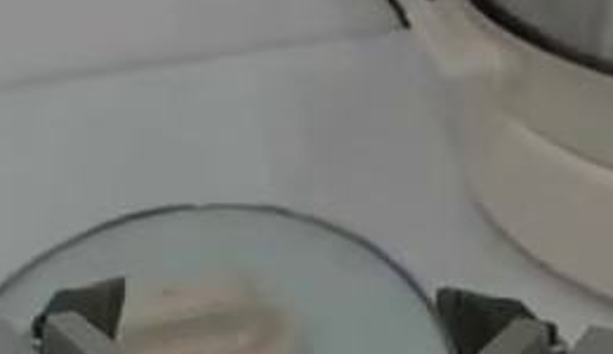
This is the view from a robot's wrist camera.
How much distance separates the camera from the surface at <305, 8>, in m? Roughly is fine.
0.68 m

Relative to the camera, is the surface at <38, 17> nearer than the surface at <531, 133>?
no

Find out if the surface at <531, 31> is farther than 0.2 m from the camera
yes

